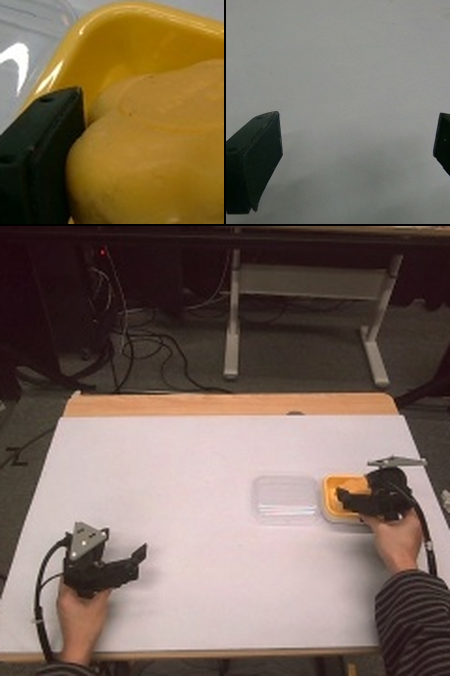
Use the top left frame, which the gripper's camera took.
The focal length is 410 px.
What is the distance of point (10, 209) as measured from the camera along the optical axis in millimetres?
72

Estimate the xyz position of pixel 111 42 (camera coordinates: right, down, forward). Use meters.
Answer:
(0.000, -0.022, 0.131)

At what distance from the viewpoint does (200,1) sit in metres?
0.168

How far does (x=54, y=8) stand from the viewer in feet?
0.588

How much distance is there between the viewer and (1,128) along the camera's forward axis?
6.24 inches

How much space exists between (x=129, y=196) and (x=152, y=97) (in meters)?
0.022

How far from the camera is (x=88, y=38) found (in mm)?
126

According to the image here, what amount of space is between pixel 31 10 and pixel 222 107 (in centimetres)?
12.4

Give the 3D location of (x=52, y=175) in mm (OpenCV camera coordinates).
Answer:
(-10, 12, 79)

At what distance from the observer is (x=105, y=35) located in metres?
0.129

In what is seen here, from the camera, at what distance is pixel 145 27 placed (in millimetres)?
127

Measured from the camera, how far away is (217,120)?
7.5cm

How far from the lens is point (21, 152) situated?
7.3 cm

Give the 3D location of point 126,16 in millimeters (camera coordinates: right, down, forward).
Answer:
(5, -29, 127)
